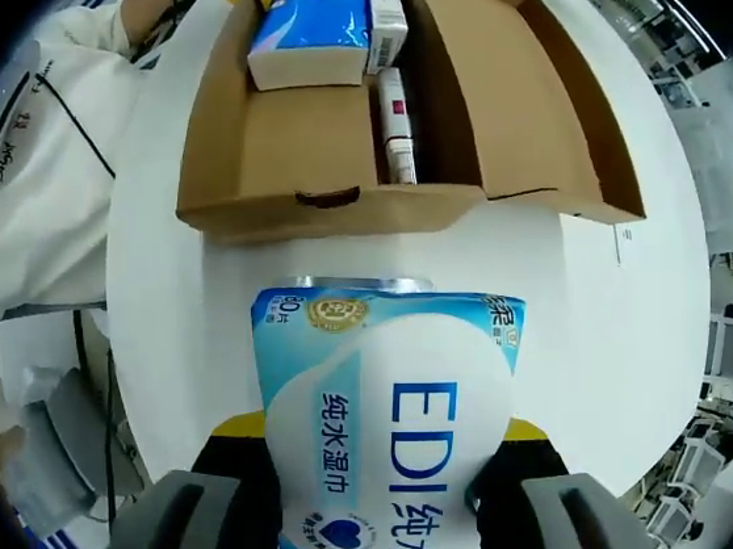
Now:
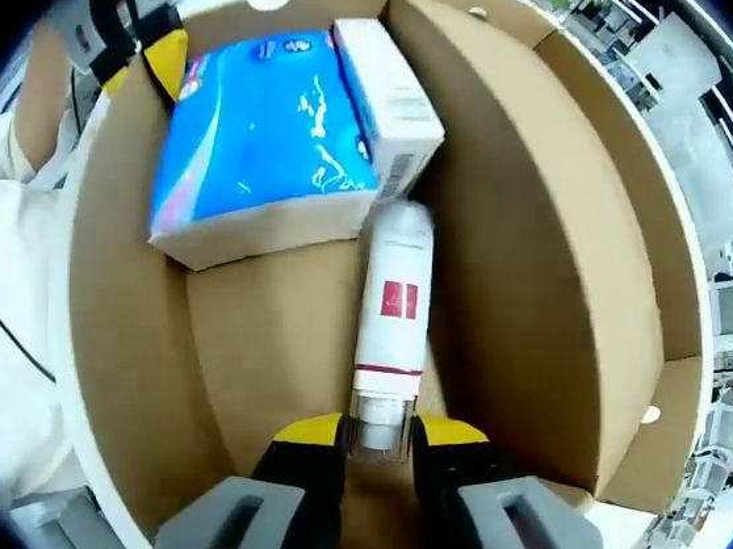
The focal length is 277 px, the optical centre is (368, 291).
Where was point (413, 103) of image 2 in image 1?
[395, 17]
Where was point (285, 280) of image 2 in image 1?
[313, 100]
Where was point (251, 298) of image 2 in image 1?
[290, 106]
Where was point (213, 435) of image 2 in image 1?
[238, 171]
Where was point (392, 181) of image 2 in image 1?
[383, 55]
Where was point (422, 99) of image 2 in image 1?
[401, 16]
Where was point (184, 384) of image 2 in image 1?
[236, 132]
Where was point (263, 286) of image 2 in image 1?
[299, 101]
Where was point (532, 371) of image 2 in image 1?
[441, 125]
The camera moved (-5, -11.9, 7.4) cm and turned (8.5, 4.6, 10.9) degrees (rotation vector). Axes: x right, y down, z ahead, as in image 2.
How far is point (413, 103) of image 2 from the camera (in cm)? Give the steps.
Same point in image 1: (395, 17)
Lens distortion: too large to triangulate
Depth by eye ≈ 9.8 cm
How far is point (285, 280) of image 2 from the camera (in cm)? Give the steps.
Same point in image 1: (313, 100)
Lens distortion: too large to triangulate
Depth by eye ≈ 14.3 cm
